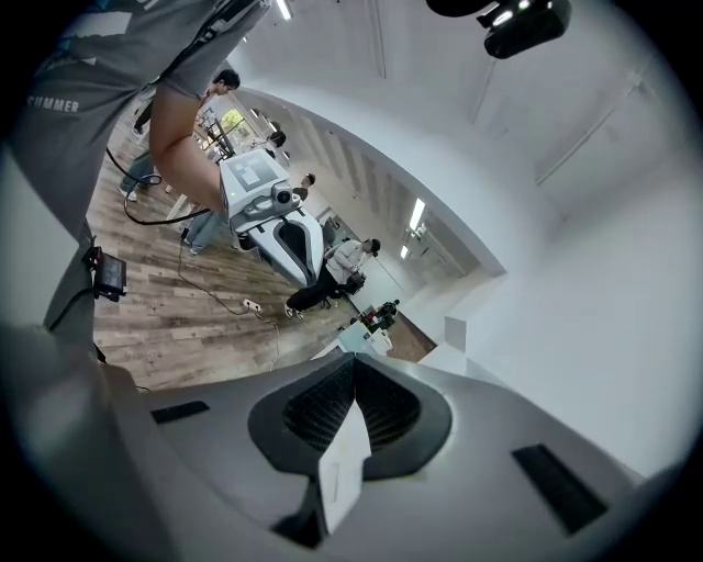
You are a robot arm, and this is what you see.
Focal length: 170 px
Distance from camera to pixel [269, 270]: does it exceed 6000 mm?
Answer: No.
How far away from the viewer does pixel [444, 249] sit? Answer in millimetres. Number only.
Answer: 2789
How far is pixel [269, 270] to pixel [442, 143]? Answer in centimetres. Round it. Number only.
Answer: 303
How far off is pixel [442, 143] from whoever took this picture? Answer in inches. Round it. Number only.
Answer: 45
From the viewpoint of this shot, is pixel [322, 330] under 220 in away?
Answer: Yes.
